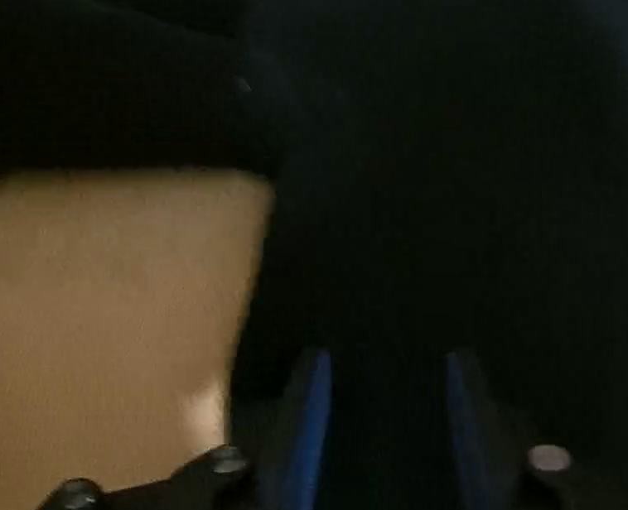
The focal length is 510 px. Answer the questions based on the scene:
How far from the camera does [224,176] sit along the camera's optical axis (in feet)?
0.474

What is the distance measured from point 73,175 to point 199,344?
0.057 meters

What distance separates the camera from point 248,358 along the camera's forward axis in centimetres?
12.8

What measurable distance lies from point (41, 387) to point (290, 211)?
0.081 meters

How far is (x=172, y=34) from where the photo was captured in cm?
12.7

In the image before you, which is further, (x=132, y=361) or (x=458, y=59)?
(x=458, y=59)

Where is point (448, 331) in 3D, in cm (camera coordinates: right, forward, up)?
(3.7, 13.6, -2.1)

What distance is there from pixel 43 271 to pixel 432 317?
0.340 feet

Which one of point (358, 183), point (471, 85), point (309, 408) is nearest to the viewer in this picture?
point (309, 408)

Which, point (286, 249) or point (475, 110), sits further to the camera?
point (475, 110)

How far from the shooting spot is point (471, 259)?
14.6 centimetres

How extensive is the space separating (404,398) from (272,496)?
5.9cm

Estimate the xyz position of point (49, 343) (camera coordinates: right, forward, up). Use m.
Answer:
(-0.064, 0.110, -0.021)

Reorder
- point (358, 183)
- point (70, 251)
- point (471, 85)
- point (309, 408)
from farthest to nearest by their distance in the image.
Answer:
1. point (471, 85)
2. point (358, 183)
3. point (70, 251)
4. point (309, 408)

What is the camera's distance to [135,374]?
116 mm

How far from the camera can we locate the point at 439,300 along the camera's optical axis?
139mm

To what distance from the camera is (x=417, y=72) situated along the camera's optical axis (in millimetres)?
160

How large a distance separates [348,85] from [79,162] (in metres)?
0.084

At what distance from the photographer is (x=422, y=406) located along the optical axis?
0.125m

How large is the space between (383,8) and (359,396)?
127 millimetres

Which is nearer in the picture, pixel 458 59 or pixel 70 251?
pixel 70 251

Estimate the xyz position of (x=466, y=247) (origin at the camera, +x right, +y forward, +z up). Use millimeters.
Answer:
(45, 147, 2)

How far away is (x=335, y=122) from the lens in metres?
0.150
